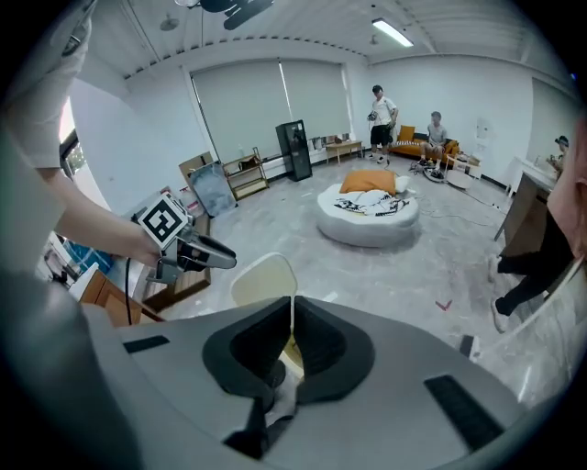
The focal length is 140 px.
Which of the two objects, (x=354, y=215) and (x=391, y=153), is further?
(x=391, y=153)

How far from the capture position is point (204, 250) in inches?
8.53

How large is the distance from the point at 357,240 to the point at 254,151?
90.01 inches

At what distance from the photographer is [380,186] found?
3.641 feet

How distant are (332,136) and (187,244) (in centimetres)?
387.7

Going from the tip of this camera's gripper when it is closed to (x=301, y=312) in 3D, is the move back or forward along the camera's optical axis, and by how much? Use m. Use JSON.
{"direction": "back", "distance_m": 0.021}

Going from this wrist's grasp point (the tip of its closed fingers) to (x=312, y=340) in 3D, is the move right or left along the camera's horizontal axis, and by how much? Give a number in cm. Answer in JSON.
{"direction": "right", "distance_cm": 1.7}

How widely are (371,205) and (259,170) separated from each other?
7.097 ft

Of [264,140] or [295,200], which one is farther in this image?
[264,140]

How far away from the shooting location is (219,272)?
112.3 centimetres

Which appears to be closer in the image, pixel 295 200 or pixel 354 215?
pixel 354 215

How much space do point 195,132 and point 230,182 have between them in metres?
1.079

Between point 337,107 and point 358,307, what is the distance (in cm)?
409.7

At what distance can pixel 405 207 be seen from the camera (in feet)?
2.944

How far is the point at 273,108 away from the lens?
2.185 meters

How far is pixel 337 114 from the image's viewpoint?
9.104ft

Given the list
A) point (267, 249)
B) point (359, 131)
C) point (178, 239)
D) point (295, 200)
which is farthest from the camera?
point (359, 131)

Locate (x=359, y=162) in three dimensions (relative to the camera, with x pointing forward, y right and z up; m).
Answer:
(2.771, 1.429, 1.518)

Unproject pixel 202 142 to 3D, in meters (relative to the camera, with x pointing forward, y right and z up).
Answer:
(1.853, -1.594, 1.494)

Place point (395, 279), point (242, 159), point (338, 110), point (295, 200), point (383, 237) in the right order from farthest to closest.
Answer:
1. point (338, 110)
2. point (242, 159)
3. point (295, 200)
4. point (383, 237)
5. point (395, 279)

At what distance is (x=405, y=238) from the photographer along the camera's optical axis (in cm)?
99.2

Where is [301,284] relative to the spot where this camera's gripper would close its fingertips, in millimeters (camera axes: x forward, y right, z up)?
(807, 46, -319)

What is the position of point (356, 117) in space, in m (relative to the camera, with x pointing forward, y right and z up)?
(2.856, 1.592, 2.951)

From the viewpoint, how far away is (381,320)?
0.198 feet

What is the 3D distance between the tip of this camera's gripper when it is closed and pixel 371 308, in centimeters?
83.0

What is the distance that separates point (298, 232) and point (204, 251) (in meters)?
1.141

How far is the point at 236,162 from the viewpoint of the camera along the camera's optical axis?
2245mm
